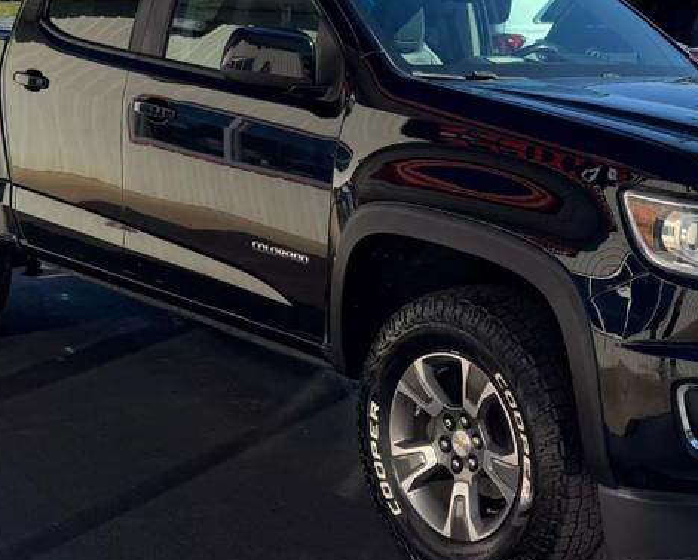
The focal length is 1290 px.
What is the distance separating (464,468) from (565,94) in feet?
3.62

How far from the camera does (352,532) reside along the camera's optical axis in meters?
4.04

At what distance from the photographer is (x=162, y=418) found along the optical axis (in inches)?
199

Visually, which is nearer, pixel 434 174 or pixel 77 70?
pixel 434 174

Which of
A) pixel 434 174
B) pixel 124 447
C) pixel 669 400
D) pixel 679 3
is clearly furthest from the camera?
pixel 679 3

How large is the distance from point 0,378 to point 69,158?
3.61ft

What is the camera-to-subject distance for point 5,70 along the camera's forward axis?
17.4ft

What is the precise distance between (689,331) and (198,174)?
6.30ft

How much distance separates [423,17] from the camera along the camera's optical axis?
13.6 ft

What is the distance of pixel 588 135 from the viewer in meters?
3.20

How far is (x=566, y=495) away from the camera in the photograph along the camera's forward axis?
3.22 metres

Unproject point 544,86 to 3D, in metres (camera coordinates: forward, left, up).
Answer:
(3.78, -0.58, 0.57)

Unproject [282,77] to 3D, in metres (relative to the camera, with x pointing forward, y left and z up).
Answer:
(3.94, 0.20, 0.62)

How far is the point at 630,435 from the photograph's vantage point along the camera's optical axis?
303 cm

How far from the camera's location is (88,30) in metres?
4.96

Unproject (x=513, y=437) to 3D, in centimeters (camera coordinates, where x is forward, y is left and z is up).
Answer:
(336, -43, -41)

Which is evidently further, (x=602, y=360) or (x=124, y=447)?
(x=124, y=447)

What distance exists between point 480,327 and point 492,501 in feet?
1.75

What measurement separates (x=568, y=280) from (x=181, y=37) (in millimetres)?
1975

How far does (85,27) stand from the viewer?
196 inches

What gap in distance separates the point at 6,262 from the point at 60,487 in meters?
1.63

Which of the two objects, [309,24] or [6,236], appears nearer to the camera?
[309,24]

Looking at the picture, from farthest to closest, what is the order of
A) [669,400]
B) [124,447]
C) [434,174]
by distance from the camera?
1. [124,447]
2. [434,174]
3. [669,400]
